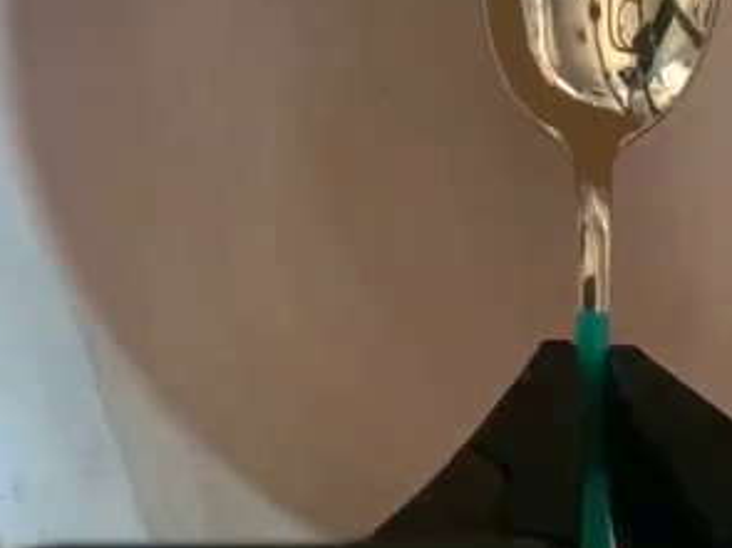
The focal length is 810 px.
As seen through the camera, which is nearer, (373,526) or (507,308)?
(507,308)

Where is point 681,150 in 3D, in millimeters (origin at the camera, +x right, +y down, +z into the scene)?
(61, -24, 149)

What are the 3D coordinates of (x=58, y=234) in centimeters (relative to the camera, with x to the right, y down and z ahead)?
(-6.9, -0.9, 20.2)

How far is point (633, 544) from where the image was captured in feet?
0.267

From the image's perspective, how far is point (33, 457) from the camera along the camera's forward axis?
0.226 m

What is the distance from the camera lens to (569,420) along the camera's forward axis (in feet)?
0.259

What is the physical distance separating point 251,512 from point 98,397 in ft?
0.154

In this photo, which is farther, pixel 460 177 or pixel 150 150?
pixel 150 150

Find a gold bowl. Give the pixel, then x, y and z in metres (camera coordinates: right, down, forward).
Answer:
[316,112], at (-0.010, -0.034, 0.172)

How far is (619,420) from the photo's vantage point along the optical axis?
84 millimetres

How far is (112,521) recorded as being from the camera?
225 millimetres

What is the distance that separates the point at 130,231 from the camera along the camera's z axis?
0.640ft

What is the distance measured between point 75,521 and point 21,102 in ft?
0.355

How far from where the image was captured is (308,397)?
195 mm

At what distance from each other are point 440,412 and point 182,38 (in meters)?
0.098

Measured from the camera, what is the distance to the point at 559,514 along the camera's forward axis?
6.2cm

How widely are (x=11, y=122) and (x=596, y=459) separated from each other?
15.9 centimetres

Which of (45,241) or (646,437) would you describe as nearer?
(646,437)
